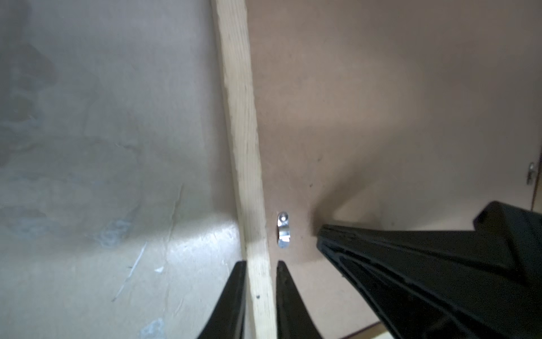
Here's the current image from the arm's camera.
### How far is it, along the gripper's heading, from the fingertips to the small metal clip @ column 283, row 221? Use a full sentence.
Looking down the gripper's axis, the fingertips are behind the small metal clip @ column 283, row 221 by 3.8 centimetres.

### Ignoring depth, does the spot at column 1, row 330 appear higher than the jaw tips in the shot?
No.

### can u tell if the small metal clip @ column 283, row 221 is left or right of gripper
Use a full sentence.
For alignment with the small metal clip @ column 283, row 221, the direction of travel is right.

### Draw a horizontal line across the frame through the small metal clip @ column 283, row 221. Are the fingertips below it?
Yes.

